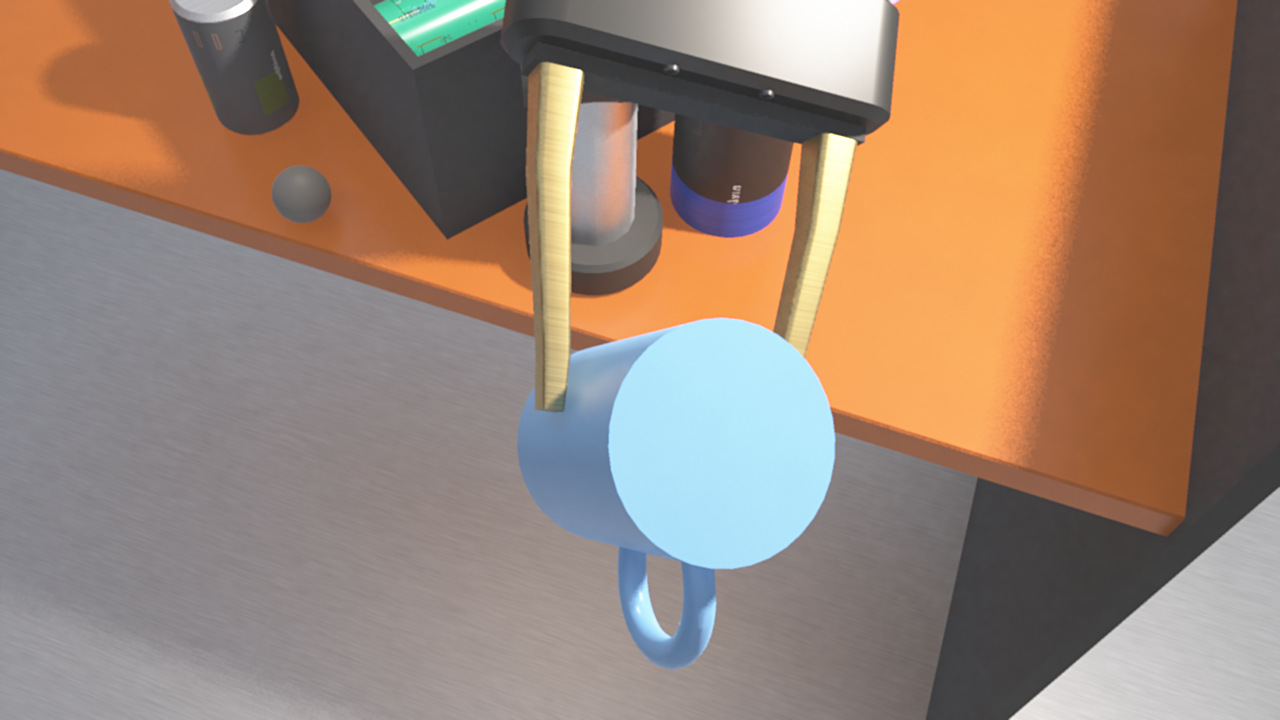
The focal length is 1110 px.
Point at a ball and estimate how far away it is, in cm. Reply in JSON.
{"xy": [301, 194], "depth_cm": 81.0}
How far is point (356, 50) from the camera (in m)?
0.782
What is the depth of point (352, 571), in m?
1.511
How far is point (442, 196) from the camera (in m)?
0.799
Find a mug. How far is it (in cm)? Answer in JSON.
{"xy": [683, 461], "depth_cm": 30.9}
